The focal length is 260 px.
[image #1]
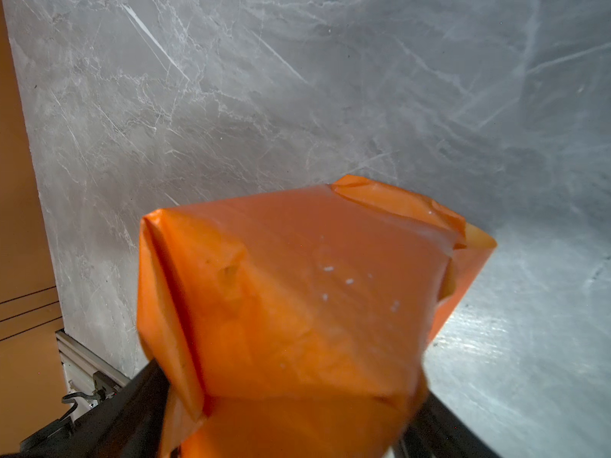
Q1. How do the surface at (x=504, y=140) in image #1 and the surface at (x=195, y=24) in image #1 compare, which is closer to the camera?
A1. The surface at (x=504, y=140) in image #1

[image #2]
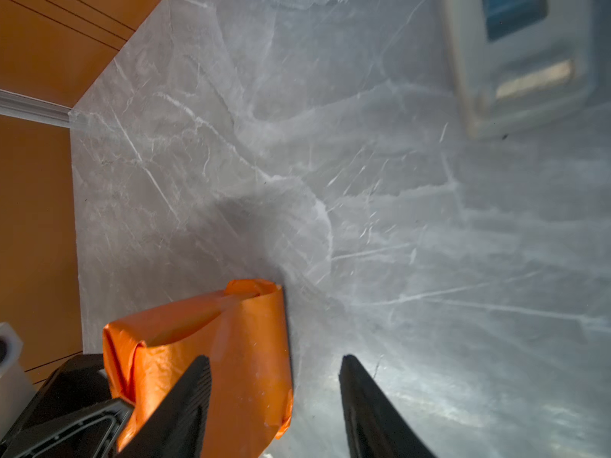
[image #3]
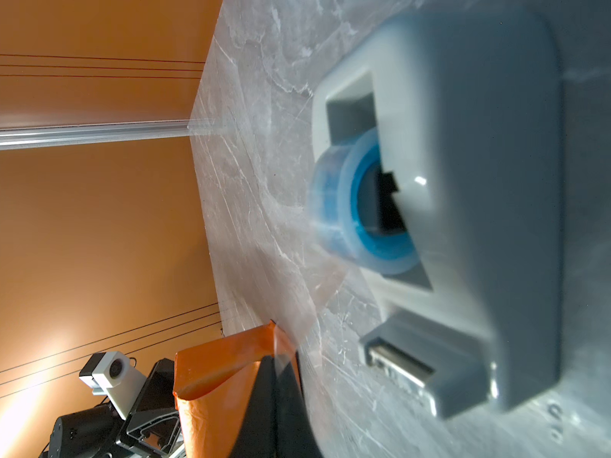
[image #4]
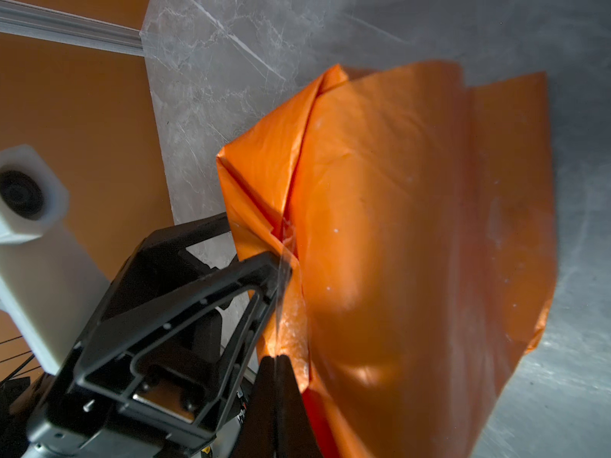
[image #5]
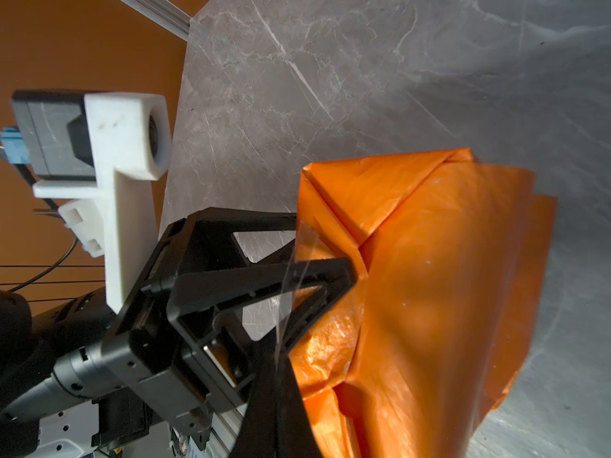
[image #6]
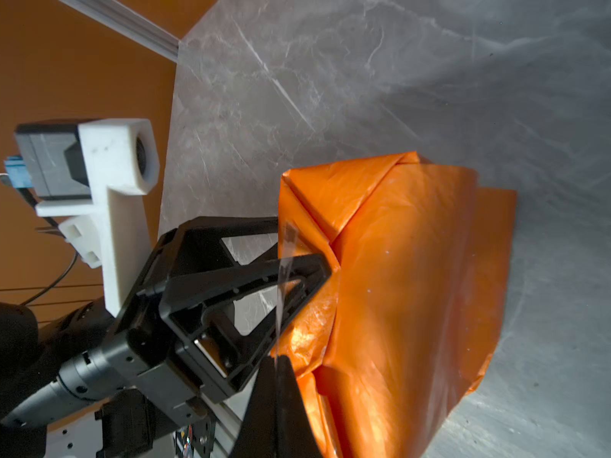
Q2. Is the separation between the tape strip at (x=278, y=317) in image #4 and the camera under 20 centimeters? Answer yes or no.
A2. Yes

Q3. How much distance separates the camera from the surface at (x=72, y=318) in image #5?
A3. 12.5 centimeters

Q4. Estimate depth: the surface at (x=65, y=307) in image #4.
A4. 10.6 centimeters

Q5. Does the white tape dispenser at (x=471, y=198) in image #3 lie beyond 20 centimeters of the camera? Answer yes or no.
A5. No

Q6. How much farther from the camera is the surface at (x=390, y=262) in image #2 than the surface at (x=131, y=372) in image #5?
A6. 11.8 centimeters

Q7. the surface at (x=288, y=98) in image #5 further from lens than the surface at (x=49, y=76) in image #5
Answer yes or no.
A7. No

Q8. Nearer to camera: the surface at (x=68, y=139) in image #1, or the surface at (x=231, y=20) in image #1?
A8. The surface at (x=231, y=20) in image #1

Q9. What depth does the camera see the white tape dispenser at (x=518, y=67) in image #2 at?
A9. 14.4 centimeters

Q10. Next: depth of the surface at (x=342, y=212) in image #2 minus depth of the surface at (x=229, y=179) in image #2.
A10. -7.1 centimeters

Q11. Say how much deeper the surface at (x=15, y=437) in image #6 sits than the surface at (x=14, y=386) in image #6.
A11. 2.8 centimeters

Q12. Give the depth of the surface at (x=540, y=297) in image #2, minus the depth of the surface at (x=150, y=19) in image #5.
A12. -41.8 centimeters

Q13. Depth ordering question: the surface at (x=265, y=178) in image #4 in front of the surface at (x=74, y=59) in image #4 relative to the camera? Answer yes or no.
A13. Yes

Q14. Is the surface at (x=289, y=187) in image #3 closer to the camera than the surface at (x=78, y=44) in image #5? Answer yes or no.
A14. Yes

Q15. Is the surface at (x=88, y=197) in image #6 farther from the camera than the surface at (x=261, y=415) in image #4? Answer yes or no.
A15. Yes

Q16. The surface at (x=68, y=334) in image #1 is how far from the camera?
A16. 51.1 centimeters

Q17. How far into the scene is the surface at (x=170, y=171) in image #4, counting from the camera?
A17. 58.4 centimeters

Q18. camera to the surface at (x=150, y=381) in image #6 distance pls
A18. 11.0 centimeters

